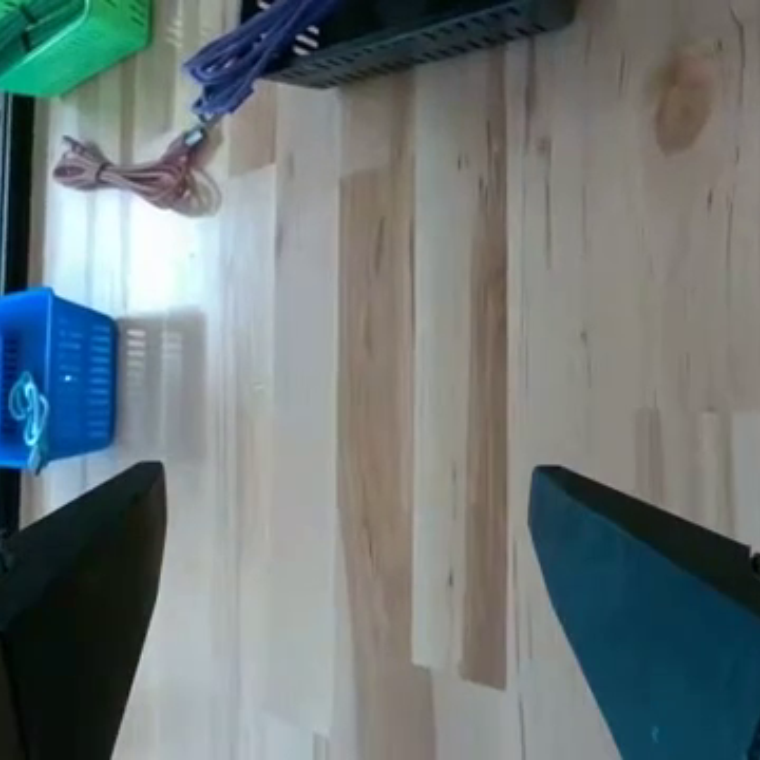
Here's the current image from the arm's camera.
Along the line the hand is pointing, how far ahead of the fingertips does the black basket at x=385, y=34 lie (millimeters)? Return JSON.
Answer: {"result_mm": 220}
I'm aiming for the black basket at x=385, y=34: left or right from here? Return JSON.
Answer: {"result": "right"}
